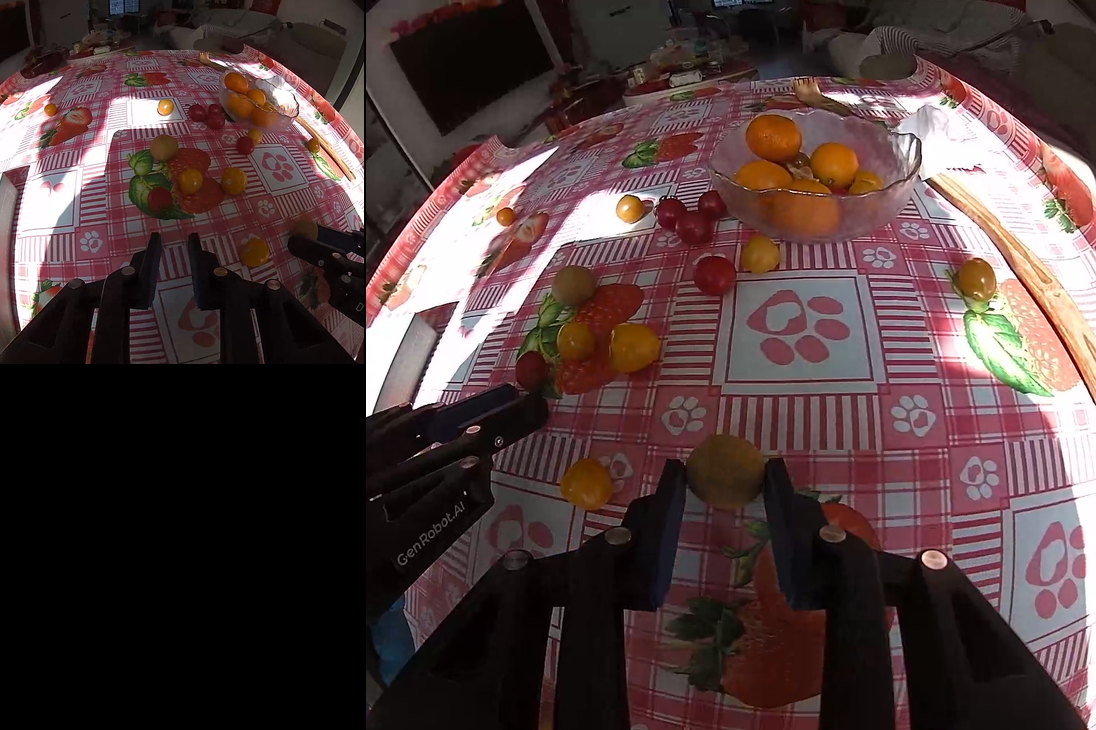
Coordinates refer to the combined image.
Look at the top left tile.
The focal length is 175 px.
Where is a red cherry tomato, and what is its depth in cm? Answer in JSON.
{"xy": [159, 197], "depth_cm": 14.7}
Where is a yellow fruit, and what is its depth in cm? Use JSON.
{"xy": [254, 252], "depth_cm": 11.1}
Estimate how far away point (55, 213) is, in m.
0.132
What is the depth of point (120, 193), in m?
0.148
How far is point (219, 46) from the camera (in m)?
0.855
